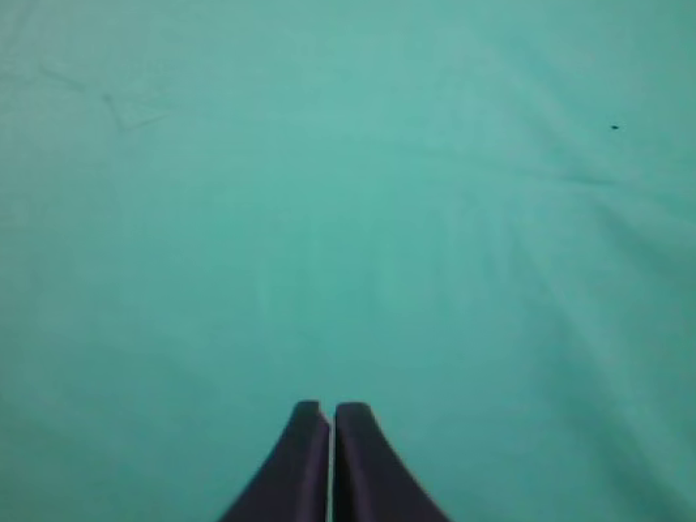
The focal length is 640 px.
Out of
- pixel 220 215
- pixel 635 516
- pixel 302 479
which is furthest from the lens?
pixel 220 215

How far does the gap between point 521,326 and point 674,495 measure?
10.0 cm

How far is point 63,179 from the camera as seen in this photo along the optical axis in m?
0.374

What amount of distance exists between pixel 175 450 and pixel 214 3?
295mm

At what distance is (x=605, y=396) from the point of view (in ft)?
1.045

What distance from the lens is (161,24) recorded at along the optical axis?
0.427 m

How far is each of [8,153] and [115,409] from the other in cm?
17.5

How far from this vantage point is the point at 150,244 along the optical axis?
35.7 cm

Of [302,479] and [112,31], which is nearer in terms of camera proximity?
[302,479]

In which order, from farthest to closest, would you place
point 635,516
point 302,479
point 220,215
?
point 220,215 > point 635,516 > point 302,479

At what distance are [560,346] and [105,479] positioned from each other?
0.233 meters

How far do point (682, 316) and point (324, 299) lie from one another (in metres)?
0.184

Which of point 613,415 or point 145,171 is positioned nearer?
point 613,415

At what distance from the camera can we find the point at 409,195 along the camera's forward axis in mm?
367

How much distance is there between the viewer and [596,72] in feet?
1.323

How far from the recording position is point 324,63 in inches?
16.19

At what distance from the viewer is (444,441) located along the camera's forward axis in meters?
0.311

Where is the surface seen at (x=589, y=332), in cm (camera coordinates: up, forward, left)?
(-3.6, 33.2, -12.3)

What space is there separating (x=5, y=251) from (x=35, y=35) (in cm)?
15.9

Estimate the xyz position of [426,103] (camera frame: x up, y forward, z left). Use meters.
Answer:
(0.097, 0.395, -0.048)

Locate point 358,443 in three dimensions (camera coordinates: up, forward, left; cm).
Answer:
(-2.8, 9.7, -0.2)

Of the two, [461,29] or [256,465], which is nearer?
[256,465]

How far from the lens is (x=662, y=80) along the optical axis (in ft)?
1.309
